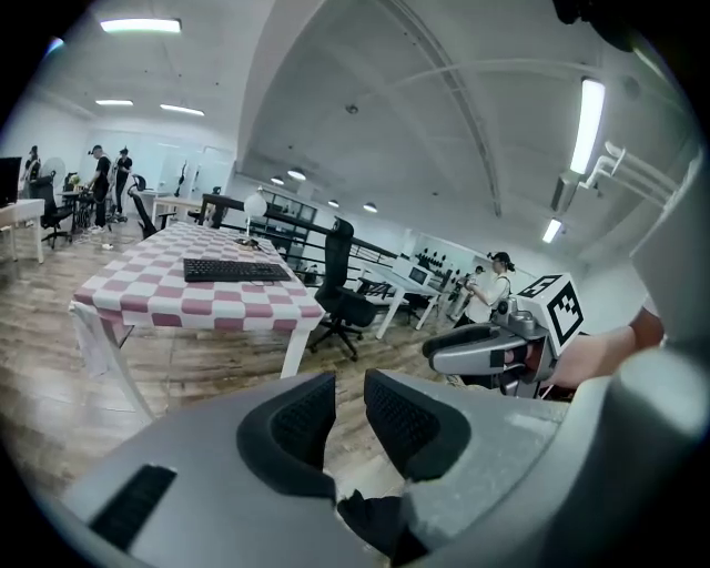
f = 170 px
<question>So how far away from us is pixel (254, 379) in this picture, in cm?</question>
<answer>96.4</answer>
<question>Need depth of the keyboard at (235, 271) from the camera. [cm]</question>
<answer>58.0</answer>
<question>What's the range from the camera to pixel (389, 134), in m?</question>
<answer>2.857</answer>
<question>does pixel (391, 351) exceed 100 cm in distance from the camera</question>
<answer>Yes.</answer>
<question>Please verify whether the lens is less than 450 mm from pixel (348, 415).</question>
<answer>No.</answer>
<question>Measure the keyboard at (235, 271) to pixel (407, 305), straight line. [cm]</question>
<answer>333.5</answer>
